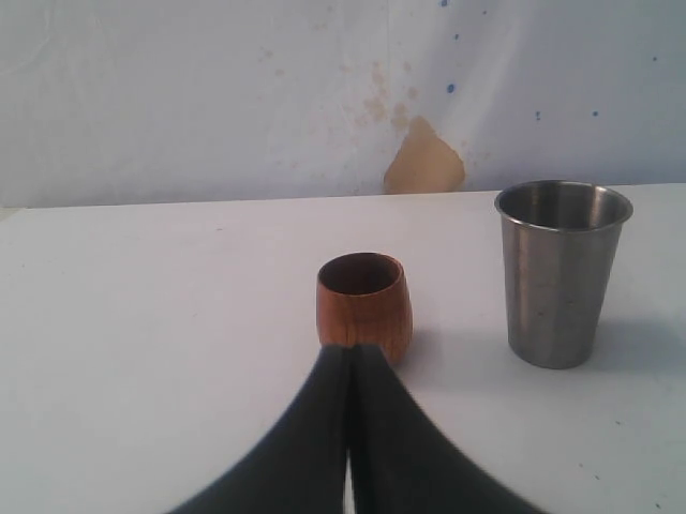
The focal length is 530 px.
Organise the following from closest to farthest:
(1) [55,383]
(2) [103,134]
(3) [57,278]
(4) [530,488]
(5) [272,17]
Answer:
(4) [530,488]
(1) [55,383]
(3) [57,278]
(5) [272,17]
(2) [103,134]

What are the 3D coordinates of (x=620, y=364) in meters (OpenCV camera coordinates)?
(0.206, 0.097, 0.395)

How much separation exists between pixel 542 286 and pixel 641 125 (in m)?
0.47

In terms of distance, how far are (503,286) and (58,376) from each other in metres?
0.41

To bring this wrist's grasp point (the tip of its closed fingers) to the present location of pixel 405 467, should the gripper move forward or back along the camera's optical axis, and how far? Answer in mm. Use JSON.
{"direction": "back", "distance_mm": 49}

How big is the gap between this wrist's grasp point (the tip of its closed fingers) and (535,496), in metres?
0.24

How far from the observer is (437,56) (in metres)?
0.70

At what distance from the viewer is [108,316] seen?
0.53 metres

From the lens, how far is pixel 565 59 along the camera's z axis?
682 millimetres

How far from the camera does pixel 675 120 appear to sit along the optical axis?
0.70 m

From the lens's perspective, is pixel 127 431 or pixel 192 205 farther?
pixel 192 205

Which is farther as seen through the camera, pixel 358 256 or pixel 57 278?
pixel 57 278

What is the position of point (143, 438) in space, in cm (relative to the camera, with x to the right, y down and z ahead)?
(-13.9, 14.4, 37.4)

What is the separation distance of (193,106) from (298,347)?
18.04 inches

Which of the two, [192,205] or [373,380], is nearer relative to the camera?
[373,380]

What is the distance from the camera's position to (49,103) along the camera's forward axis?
0.79m

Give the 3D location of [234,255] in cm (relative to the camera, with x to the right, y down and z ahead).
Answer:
(-12.9, 2.6, 63.5)

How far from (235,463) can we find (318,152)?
1.682 feet

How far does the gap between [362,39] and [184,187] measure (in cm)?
35.7

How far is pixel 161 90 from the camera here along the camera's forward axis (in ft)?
2.50

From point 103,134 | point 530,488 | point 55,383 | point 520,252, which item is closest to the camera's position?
point 530,488

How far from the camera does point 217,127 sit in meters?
0.78

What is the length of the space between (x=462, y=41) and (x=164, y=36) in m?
0.40

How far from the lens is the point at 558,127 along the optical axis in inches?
28.41

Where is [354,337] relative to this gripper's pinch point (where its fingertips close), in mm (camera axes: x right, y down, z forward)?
(8, 45, 270)

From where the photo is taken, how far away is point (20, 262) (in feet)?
2.18

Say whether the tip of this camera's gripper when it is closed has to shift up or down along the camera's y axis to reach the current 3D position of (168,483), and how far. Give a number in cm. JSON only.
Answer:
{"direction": "down", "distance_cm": 12.6}
